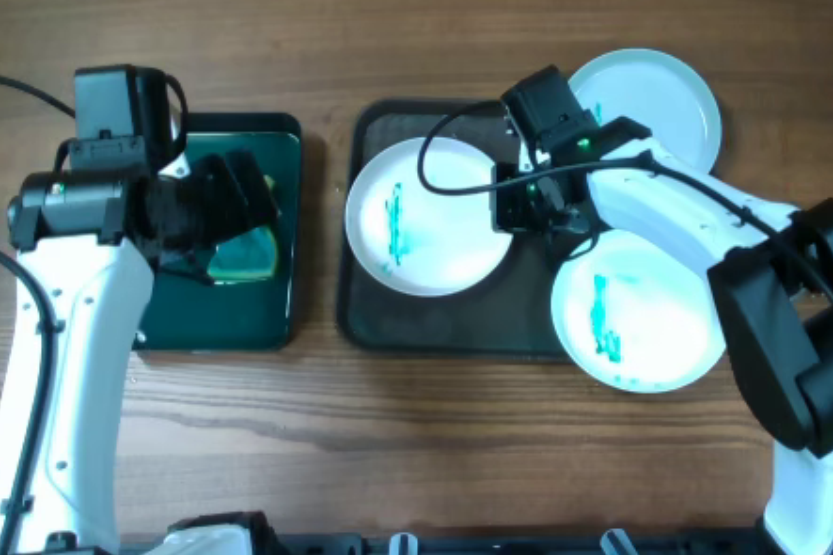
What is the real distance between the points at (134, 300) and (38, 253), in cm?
5.8
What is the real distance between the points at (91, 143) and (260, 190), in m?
0.166
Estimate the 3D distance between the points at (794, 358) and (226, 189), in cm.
44.8
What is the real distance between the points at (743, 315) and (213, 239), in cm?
42.2
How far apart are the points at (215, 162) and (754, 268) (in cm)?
42.9
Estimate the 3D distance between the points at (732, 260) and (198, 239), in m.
0.415
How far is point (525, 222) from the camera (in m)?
0.839
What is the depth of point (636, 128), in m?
0.672
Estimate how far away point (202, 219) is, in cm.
66.7
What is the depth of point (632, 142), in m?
0.658
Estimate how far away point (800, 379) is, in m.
0.494
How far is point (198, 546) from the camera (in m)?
0.606
